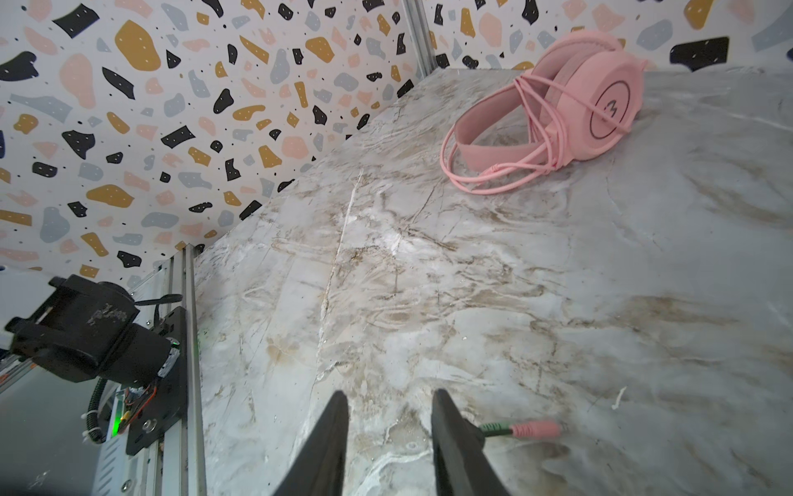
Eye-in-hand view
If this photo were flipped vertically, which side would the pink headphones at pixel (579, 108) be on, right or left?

right

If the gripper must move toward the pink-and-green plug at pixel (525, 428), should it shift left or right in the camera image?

right

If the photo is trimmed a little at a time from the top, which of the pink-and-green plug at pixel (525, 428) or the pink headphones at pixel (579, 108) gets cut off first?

the pink headphones

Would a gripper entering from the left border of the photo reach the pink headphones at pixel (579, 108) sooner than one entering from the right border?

no

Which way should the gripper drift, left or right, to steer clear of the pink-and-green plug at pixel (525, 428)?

left

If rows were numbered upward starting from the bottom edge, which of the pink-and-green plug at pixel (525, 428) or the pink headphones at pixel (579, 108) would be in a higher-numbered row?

the pink headphones

